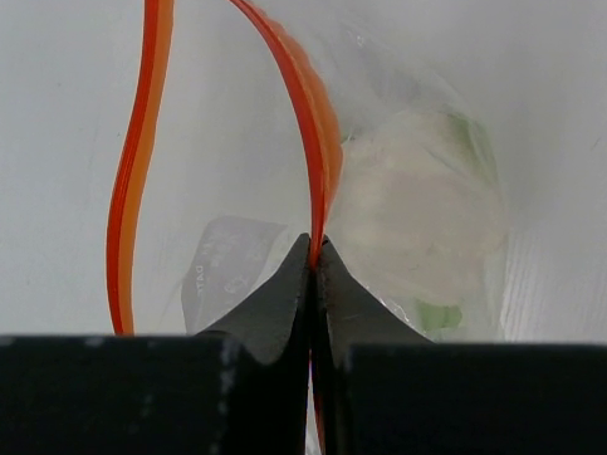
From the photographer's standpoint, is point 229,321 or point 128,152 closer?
point 229,321

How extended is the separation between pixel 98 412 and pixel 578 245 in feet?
1.189

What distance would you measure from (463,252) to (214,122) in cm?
21.1

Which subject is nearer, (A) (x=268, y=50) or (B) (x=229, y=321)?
(B) (x=229, y=321)

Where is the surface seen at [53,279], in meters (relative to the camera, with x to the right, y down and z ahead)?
(-0.205, 0.043, 0.407)

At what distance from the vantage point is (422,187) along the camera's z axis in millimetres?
352

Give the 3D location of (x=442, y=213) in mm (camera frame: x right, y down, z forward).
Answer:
(100, -10, 349)

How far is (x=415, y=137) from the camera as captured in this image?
0.353 metres

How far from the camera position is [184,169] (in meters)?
0.386

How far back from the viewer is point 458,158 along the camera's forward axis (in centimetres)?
34.6

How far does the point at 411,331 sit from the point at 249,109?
1.037 feet

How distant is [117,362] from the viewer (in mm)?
35

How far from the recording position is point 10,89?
0.415 m

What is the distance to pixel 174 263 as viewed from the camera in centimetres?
38.7

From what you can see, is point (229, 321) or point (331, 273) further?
point (331, 273)

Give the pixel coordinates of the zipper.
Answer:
(314, 150)

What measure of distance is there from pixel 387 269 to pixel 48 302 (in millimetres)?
277

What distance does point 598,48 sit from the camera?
13.02 inches
